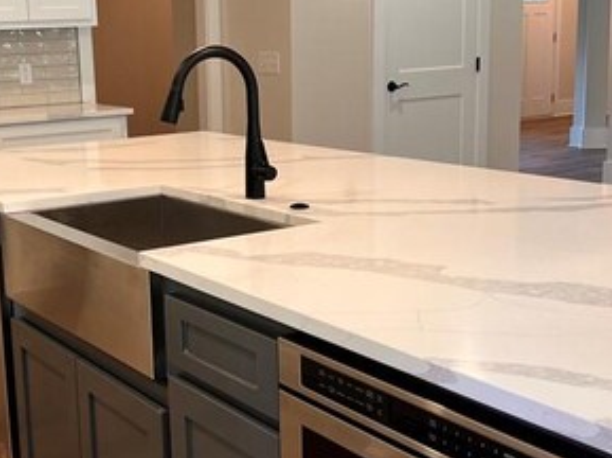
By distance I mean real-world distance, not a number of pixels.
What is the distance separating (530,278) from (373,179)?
3.50 feet

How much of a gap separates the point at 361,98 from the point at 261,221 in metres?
3.80

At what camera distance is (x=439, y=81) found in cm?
641

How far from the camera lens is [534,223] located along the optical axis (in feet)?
7.02

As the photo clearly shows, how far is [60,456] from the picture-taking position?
2.51 m

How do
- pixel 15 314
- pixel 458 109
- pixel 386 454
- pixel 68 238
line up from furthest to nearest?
pixel 458 109
pixel 15 314
pixel 68 238
pixel 386 454

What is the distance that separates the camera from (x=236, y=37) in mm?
6111

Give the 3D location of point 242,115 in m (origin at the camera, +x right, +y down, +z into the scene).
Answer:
(-0.41, -0.72, 6.25)

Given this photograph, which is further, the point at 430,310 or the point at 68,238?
the point at 68,238

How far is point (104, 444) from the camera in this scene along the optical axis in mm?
2267

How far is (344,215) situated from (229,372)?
1.99 ft

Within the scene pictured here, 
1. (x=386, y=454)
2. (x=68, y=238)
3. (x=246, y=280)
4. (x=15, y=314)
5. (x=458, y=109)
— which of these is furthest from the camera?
(x=458, y=109)

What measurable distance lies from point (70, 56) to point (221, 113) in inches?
41.3

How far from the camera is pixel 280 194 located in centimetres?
253

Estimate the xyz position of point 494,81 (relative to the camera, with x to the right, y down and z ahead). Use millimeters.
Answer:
(1249, -984, 6721)

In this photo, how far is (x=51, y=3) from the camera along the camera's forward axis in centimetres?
521

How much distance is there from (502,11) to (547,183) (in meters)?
4.29

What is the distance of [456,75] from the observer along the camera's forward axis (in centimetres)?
647

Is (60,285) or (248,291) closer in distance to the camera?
(248,291)

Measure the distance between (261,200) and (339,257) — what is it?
62 cm

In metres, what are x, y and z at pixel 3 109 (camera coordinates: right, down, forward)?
(-1.70, -0.67, 5.39)

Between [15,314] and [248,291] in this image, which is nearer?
[248,291]

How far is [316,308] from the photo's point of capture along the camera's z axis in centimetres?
155
